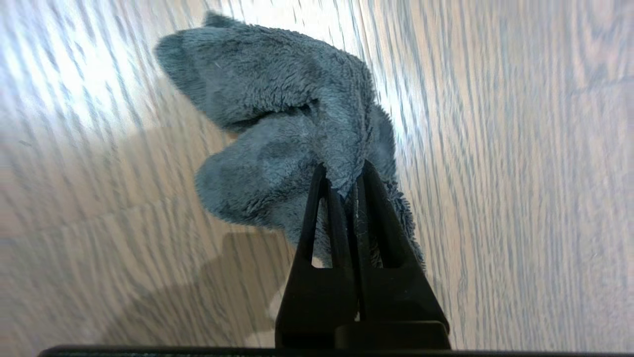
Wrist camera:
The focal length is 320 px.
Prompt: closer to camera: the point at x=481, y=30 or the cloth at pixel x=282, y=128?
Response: cloth at pixel x=282, y=128

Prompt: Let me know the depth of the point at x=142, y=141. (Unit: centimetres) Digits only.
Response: 18.8

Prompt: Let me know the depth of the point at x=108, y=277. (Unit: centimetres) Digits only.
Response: 19.7

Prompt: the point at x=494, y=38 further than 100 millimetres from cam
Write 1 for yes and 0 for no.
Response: 1

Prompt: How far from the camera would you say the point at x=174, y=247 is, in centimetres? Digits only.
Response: 20.0

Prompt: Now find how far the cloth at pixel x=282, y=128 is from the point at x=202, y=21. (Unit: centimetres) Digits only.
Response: 8.5

